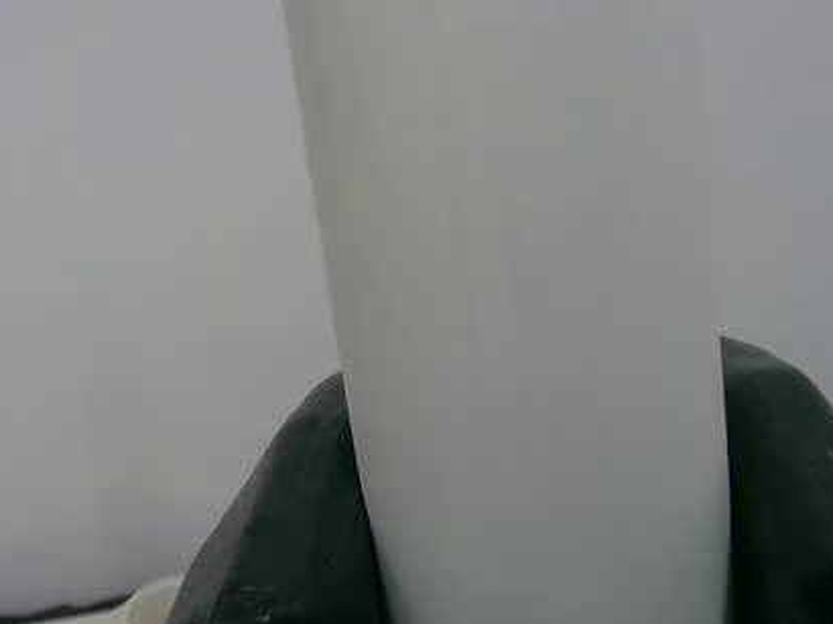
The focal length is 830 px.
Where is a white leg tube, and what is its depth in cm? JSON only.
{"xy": [492, 37], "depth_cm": 6.0}
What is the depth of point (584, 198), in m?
0.061
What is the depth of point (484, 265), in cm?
6.1
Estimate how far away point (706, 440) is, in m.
0.066
